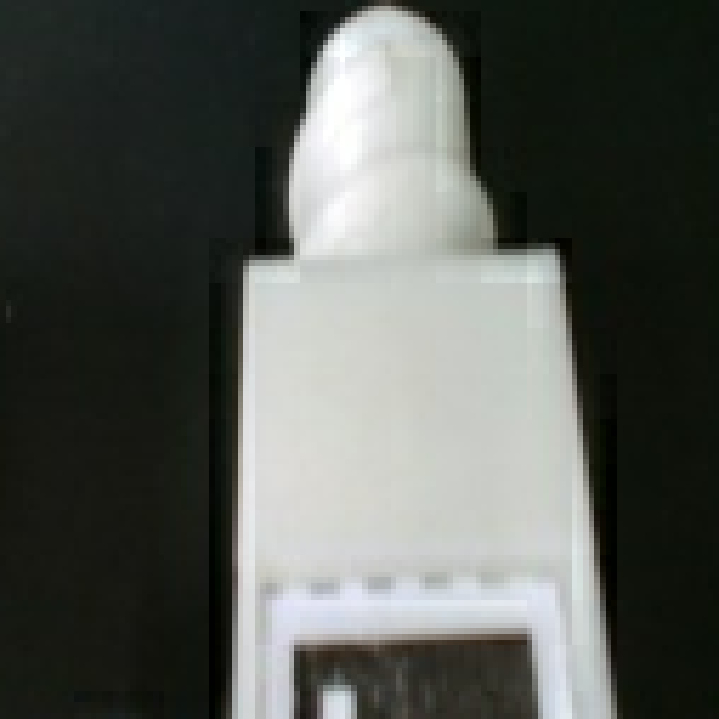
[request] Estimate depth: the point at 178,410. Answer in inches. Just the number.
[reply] 4.7
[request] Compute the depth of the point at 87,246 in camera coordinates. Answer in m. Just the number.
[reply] 0.128
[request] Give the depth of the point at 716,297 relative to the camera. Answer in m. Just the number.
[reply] 0.122
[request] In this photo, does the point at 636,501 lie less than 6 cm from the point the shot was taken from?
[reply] no
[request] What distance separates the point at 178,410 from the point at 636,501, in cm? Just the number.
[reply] 6.0
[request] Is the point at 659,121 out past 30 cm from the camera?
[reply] no
